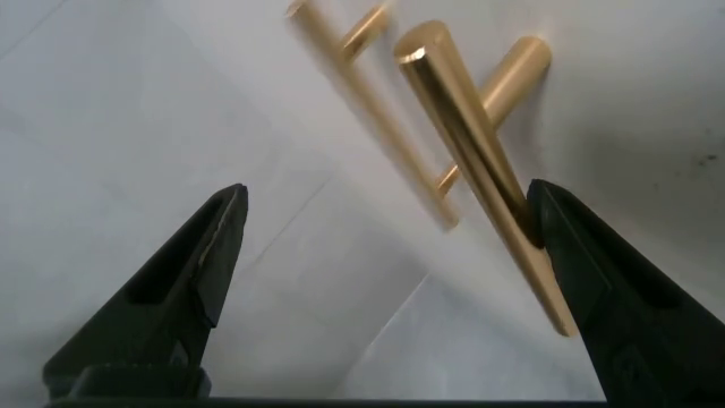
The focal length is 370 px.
The scene depth at point x=49, y=90 is 0.435 m.
Point x=419, y=354 has a depth from the camera of 0.805 m.
The straight-line distance between point x=384, y=363 and point x=241, y=103 is 0.634 m.
The scene depth at point x=315, y=264 is 0.713 m.
Of point x=100, y=195 and point x=384, y=363, the camera is farther from point x=384, y=363.
